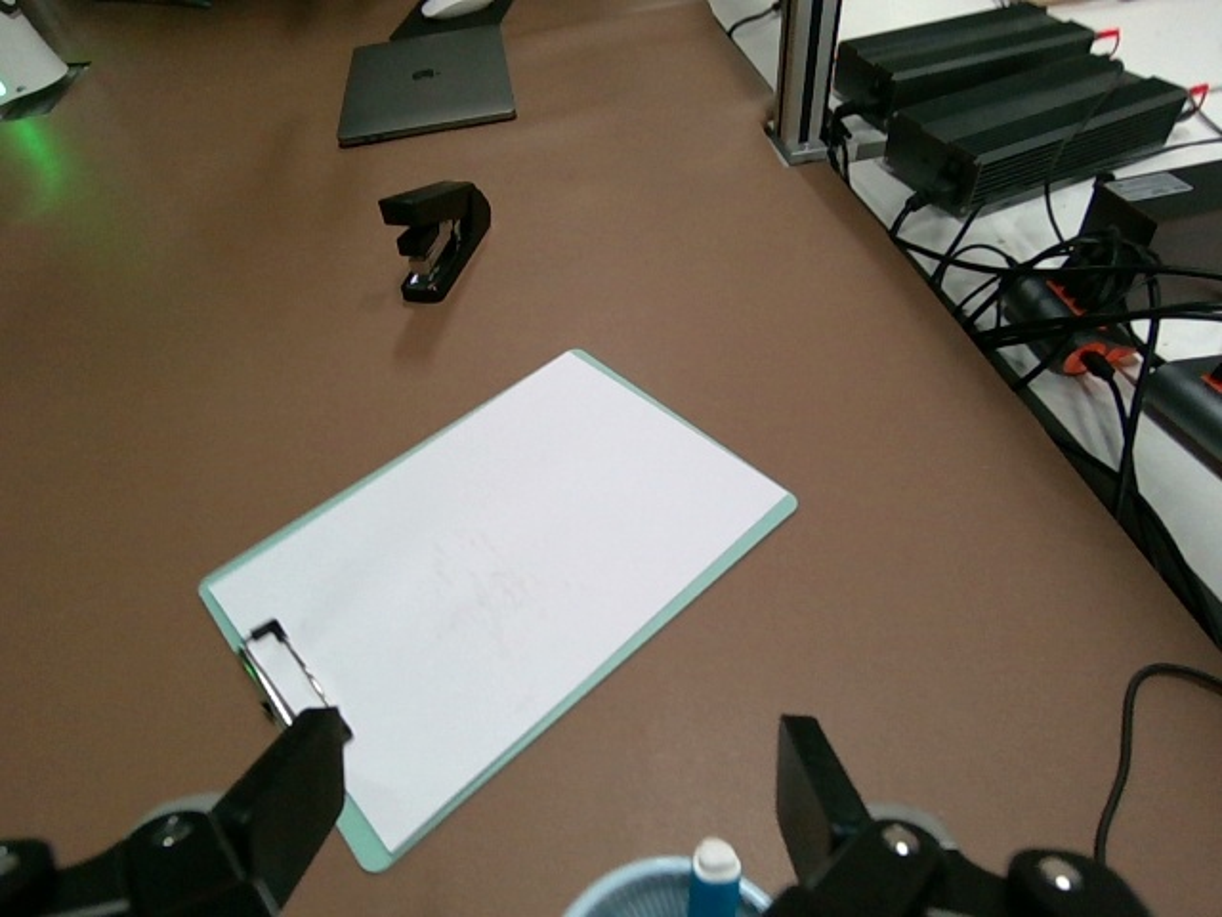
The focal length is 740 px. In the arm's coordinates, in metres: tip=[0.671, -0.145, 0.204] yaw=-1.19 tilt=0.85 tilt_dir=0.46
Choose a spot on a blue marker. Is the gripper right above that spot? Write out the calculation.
Blue marker: pixel (715, 864)
Where the gripper would land: (634, 915)
Offset right in the image ≈ 0.032 m
Offset up in the image ≈ -0.008 m (as if seen from straight overhead; perspective puts the point's pixel above the landing spot)
Image right, in the arm's axes = (cos(yaw), sin(yaw)) = (cos(-1.19), sin(-1.19)) = (0.372, -0.928)
Image up, in the arm's axes = (-sin(yaw), cos(yaw)) = (0.928, 0.372)
Move = offset right * image right + offset up * image up = 0.032 * (0.372, -0.928) + (-0.008) * (0.928, 0.372) = (0.004, -0.033) m
Goal = tip + move = (0.671, -0.145) + (0.004, -0.033) = (0.675, -0.178) m
Distance to move = sqrt(0.004^2 + (-0.033)^2) = 0.033 m
Lined up (within 0.02 m)? 0.033 >= 0.02, so no
